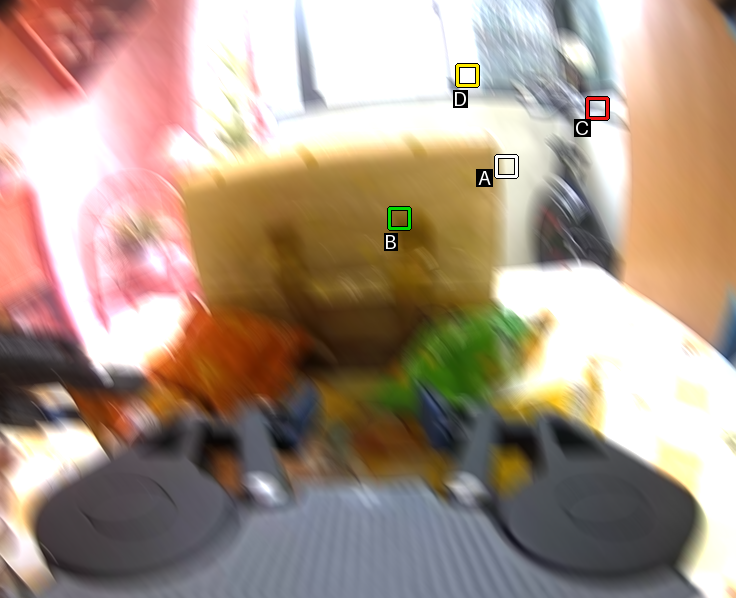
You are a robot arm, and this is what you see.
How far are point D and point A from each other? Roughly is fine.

55 cm

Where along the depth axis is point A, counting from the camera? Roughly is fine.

148 cm

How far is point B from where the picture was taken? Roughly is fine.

26 cm

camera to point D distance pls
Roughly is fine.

144 cm

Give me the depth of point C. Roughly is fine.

106 cm

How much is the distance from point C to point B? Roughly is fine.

149 cm

